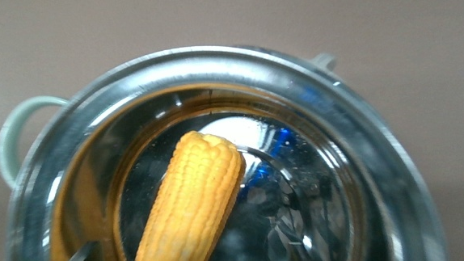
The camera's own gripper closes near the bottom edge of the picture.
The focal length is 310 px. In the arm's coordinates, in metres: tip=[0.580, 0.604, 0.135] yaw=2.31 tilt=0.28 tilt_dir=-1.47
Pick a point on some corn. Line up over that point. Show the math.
Corn: at (189, 217)
Where the gripper would land: (212, 235)
Error right in the picture ≈ -0.013 m
Error up in the picture ≈ 0.011 m
Picture right, in the arm's axes = (cos(yaw), sin(yaw)) = (cos(2.31), sin(2.31)) = (-0.674, 0.739)
Picture up, in the arm's axes = (-sin(yaw), cos(yaw)) = (-0.739, -0.674)
Move = error right · picture right + error up · picture up = -0.013 · (-0.674, 0.739) + 0.011 · (-0.739, -0.674) = (0.001, -0.017) m
Target = tip + move = (0.580, 0.604) + (0.001, -0.017) = (0.581, 0.587) m
Length of the move = √(0.001² + (-0.017)²) = 0.017 m
Lined up before moving (within 0.02 m)? 0.017 < 0.02, so yes
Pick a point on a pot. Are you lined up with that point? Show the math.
Pot: at (225, 58)
Where the gripper would land: (212, 235)
Error right in the picture ≈ 0.016 m
Error up in the picture ≈ 0.101 m
Picture right, in the arm's axes = (cos(yaw), sin(yaw)) = (cos(2.31), sin(2.31)) = (-0.674, 0.739)
Picture up, in the arm's axes = (-sin(yaw), cos(yaw)) = (-0.739, -0.674)
Move = error right · picture right + error up · picture up = 0.016 · (-0.674, 0.739) + 0.101 · (-0.739, -0.674) = (-0.085, -0.056) m
Target = tip + move = (0.580, 0.604) + (-0.085, -0.056) = (0.495, 0.548) m
Length of the move = √((-0.085)² + (-0.056)²) = 0.102 m
Lined up (within 0.02 m)? 0.102 ≥ 0.02, so no
